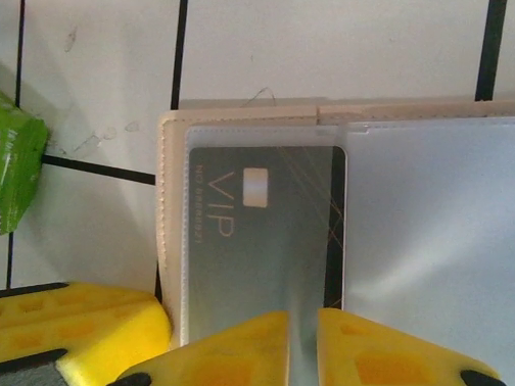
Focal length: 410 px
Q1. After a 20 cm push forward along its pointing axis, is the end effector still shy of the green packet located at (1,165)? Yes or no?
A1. No.

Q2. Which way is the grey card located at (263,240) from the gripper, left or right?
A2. Left.

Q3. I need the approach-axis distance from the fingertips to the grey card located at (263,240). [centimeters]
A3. 3.1 cm.

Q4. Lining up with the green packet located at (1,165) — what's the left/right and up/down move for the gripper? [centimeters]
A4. 12.6 cm left, 0.4 cm up.

